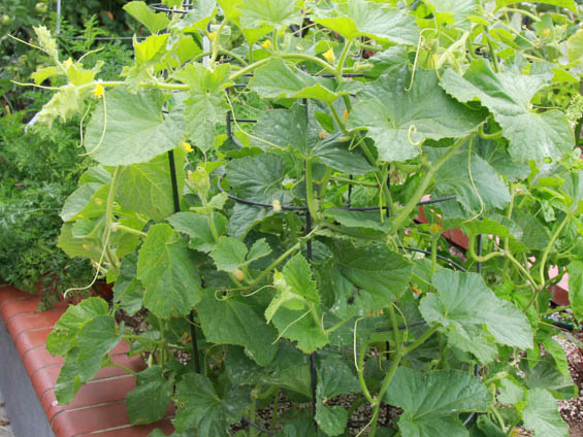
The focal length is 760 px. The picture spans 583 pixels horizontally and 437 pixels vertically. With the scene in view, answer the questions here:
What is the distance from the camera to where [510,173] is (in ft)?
3.53

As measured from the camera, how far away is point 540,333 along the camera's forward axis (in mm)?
1473

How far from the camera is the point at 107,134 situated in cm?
93

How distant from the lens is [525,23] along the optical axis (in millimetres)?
4132

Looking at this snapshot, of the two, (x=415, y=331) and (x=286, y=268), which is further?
(x=415, y=331)

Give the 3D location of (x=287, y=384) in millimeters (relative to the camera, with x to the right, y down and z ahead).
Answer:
(-6, 268, 1233)

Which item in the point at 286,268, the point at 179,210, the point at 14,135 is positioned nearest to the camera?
the point at 286,268

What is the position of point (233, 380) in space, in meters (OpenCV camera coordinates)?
(-0.09, 0.25, 1.18)

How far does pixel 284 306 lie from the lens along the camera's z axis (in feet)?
3.26

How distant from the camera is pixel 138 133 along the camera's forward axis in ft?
3.08

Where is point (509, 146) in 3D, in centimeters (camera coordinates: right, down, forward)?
(27, -9, 91)

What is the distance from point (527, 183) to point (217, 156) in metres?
0.60

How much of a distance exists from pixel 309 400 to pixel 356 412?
11.0 inches

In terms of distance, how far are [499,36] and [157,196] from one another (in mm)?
576

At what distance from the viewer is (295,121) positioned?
103cm

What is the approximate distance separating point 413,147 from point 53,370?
1.13m

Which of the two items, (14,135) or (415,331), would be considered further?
(14,135)

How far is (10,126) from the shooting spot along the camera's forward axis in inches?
87.4

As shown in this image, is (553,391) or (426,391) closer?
(426,391)

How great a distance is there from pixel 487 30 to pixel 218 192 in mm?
526

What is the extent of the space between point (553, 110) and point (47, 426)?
1.31 meters

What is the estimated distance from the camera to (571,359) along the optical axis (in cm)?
187

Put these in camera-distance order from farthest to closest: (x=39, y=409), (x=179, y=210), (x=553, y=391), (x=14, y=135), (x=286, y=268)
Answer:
(x=14, y=135)
(x=39, y=409)
(x=553, y=391)
(x=179, y=210)
(x=286, y=268)
